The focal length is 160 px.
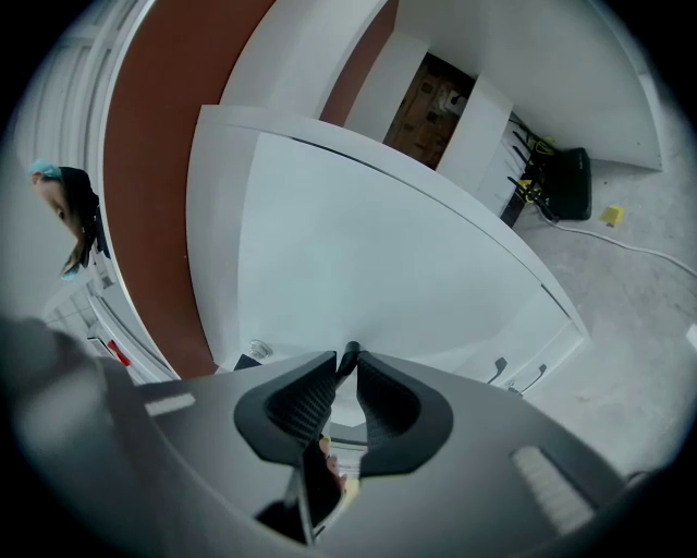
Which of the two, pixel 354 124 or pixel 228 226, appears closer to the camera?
pixel 228 226

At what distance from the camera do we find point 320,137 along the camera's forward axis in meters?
0.065

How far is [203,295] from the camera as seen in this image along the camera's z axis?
12.3cm

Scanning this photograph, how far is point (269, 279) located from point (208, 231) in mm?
58

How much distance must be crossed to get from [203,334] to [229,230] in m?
0.153

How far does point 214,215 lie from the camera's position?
0.087 metres

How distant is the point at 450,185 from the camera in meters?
0.067

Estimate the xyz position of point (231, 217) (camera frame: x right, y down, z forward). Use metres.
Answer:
(-0.073, -0.033, 0.087)

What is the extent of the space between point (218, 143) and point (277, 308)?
0.115 m

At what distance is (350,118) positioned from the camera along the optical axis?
14.30 inches

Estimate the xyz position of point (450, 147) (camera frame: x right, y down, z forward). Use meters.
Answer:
(0.290, -0.353, 0.359)

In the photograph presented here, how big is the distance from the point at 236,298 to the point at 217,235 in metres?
0.051

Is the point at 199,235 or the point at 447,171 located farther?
the point at 447,171

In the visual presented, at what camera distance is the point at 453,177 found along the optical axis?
39.8cm

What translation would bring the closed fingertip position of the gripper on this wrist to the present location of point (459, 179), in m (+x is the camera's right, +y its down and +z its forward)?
(0.336, -0.327, 0.292)

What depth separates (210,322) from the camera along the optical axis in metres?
0.140

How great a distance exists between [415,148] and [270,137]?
579 mm

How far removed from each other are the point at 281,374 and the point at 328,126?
4.73 inches

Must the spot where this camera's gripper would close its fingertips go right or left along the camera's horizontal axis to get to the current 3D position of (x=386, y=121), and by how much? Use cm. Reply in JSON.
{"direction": "right", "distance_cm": 11.1}

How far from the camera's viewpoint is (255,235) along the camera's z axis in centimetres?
8.9

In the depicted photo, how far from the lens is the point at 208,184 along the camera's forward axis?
7.8 centimetres

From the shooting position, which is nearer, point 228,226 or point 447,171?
point 228,226

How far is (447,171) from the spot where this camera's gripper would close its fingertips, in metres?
0.534

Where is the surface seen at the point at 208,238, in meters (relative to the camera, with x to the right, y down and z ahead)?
(-0.100, -0.024, 0.095)
